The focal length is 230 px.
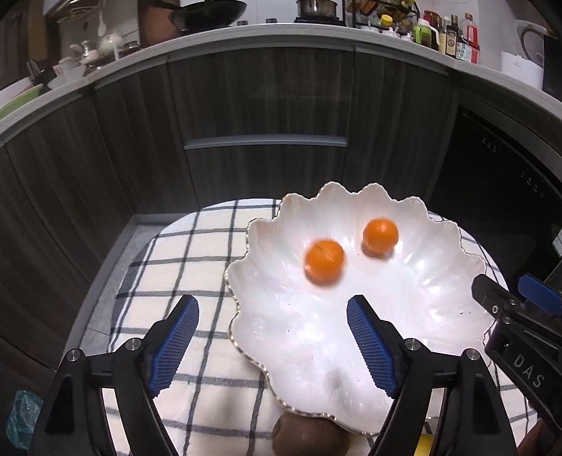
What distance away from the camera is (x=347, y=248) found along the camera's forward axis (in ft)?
0.966

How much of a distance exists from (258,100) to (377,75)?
392mm

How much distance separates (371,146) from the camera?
744 millimetres

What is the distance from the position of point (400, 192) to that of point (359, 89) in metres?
0.453

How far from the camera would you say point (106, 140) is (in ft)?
2.341

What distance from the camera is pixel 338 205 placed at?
0.298 meters

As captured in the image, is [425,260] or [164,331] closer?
[164,331]

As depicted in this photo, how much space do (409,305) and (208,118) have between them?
77.2cm

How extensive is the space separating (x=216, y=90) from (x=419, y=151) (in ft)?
2.449

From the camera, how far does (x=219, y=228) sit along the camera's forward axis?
1.119 ft

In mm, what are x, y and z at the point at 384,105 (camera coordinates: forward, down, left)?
(635, -409, -344)

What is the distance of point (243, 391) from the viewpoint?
176 mm

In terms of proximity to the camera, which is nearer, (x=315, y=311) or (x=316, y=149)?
(x=315, y=311)

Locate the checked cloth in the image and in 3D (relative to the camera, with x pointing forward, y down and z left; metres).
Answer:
(170, 259), at (0.296, 0.043, 0.155)

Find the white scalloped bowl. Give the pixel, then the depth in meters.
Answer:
(260,229), 0.249 meters

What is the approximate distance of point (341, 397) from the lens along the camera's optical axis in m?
0.157

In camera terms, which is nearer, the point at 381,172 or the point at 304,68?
the point at 304,68

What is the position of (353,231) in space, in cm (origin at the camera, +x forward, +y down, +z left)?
(30.0, 0.5, -9.7)

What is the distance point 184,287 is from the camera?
0.863 ft
